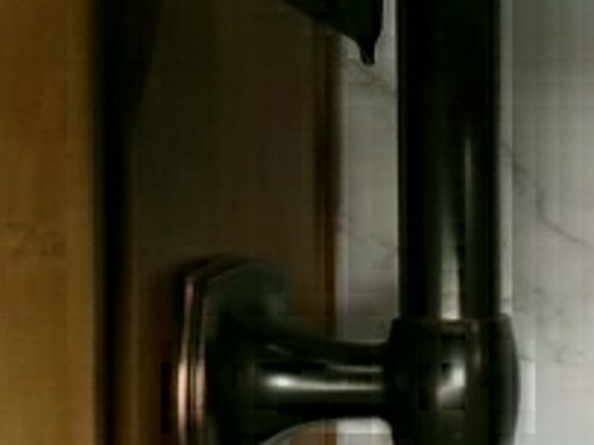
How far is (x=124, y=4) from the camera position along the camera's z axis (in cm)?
16.3

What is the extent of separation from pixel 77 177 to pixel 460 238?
0.072m

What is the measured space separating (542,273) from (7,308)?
15.0 centimetres

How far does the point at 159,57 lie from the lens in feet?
0.571

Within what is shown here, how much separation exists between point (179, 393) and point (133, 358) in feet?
0.044

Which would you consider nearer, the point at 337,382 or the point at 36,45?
the point at 36,45

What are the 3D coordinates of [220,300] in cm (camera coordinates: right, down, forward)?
(-1.5, 1.5, 18.2)

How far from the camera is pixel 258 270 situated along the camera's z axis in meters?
0.203

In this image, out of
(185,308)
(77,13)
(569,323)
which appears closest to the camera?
(77,13)

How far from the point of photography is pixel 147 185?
17.0 cm

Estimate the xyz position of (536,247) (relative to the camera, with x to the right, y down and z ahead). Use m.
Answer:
(0.068, 0.007, 0.252)

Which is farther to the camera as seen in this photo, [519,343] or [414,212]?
[519,343]

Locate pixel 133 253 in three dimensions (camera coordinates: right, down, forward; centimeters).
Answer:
(-2.9, 0.5, 16.5)

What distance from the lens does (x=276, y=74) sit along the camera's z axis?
22.9cm

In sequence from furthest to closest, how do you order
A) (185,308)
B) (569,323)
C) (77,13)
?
(569,323), (185,308), (77,13)

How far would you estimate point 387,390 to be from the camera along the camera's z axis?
0.181 metres

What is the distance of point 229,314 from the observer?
184 millimetres

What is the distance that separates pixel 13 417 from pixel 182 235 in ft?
0.150

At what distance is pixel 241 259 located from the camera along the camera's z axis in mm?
202

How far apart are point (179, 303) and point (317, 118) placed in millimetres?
95

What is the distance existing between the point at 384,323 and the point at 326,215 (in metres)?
0.037

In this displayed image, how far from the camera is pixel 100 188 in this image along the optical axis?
0.156m

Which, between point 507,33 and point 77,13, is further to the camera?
point 507,33
